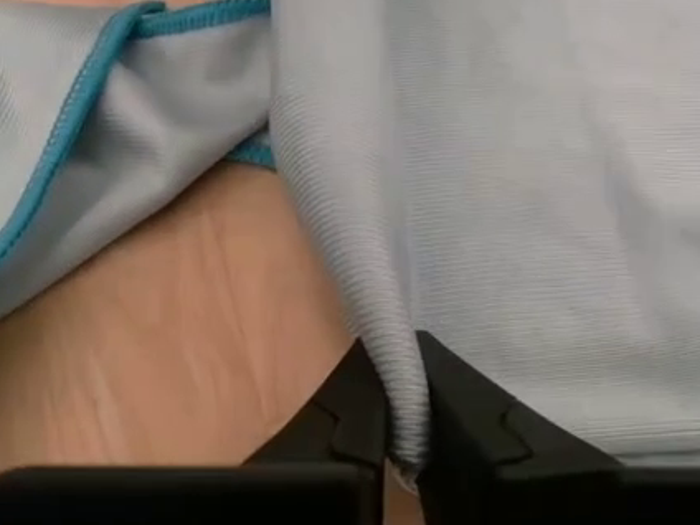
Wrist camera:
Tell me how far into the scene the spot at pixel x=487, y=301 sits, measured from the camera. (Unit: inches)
4.8
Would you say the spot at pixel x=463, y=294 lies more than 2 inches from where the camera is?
Yep
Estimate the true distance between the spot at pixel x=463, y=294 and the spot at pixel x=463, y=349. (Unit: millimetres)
13
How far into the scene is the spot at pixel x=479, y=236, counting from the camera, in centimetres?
12.8
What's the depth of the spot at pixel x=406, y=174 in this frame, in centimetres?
13.4
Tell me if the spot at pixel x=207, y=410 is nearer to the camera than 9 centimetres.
Nope
